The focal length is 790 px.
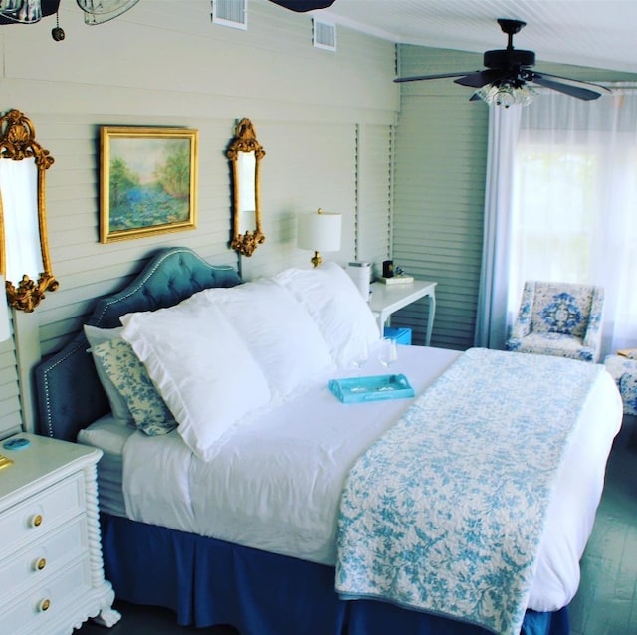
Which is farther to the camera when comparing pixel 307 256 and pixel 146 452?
pixel 307 256

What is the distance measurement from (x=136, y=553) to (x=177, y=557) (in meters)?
0.20

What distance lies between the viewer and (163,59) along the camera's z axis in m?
3.72

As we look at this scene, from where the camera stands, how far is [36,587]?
2746mm

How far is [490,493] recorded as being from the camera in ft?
8.86

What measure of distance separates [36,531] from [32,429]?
62 centimetres

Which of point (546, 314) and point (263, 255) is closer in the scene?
point (263, 255)

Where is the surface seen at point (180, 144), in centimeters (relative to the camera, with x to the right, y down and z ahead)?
(-69, -86, 396)

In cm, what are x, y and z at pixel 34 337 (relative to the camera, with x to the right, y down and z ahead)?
(-115, 8, 321)

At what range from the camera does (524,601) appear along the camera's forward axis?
2.51m

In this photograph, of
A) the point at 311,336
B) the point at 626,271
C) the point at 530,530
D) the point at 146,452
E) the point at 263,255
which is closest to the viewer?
the point at 530,530

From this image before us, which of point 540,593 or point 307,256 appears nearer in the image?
point 540,593

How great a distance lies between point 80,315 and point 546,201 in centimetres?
388

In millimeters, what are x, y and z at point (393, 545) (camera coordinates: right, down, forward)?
(258, 786, 2727)

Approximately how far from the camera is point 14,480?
2713mm

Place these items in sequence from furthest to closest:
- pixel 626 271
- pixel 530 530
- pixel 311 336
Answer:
pixel 626 271 > pixel 311 336 > pixel 530 530

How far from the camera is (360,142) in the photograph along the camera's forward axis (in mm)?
5832

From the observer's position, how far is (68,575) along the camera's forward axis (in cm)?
290

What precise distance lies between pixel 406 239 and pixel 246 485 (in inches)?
158

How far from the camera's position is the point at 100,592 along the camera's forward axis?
10.1ft

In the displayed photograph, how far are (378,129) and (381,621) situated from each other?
4.21m

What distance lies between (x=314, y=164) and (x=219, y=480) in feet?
9.24

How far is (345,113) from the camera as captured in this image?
5492mm
